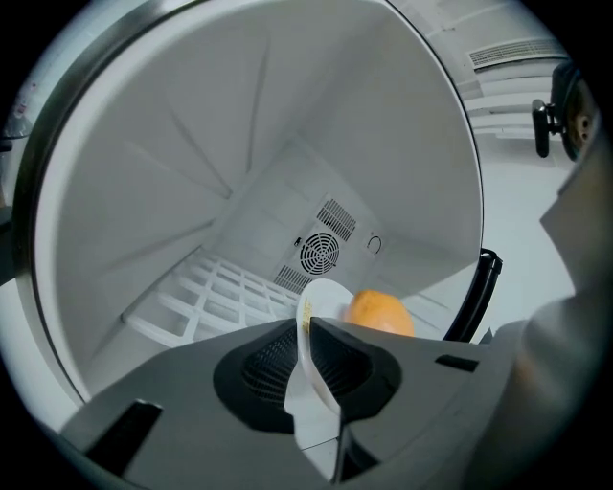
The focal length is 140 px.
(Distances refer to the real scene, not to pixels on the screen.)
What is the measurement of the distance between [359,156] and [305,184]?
95 millimetres

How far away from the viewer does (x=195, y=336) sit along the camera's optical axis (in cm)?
6.2

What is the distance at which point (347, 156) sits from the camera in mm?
191

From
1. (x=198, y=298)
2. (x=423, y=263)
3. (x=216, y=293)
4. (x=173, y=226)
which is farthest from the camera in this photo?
(x=423, y=263)

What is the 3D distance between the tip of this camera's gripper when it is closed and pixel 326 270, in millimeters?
171

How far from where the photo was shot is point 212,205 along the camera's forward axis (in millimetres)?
115

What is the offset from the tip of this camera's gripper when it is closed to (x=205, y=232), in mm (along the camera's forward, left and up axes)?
(42, 129, 69)

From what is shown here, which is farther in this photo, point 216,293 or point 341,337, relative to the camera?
point 216,293

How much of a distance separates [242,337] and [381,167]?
0.232 m

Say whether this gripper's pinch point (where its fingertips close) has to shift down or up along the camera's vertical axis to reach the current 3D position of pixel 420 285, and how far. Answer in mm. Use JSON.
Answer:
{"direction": "down", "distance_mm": 28}

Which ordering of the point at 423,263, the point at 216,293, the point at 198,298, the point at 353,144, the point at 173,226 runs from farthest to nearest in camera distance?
the point at 423,263 → the point at 353,144 → the point at 216,293 → the point at 198,298 → the point at 173,226

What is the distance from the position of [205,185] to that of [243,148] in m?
0.041

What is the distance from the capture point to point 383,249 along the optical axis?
0.335 metres

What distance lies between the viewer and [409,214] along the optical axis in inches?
8.50

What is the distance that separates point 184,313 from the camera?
0.070 metres

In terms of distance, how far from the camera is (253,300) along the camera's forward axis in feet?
0.486

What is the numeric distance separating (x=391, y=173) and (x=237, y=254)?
0.253 metres

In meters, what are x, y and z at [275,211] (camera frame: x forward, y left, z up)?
(0.221, 0.049, 0.053)

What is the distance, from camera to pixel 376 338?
65 millimetres

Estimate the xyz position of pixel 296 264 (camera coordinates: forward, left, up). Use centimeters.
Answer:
(25.3, 1.8, -3.5)

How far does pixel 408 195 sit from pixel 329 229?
143 mm

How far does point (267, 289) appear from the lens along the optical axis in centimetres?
19.6

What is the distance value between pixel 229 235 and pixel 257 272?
75 millimetres

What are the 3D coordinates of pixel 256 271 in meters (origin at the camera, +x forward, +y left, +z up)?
(0.232, 0.084, -0.044)

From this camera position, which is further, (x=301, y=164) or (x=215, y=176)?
(x=301, y=164)

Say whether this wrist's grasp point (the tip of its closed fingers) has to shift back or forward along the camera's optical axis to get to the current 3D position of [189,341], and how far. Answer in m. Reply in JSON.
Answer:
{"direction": "back", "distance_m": 0.054}

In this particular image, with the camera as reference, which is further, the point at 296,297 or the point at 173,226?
the point at 296,297
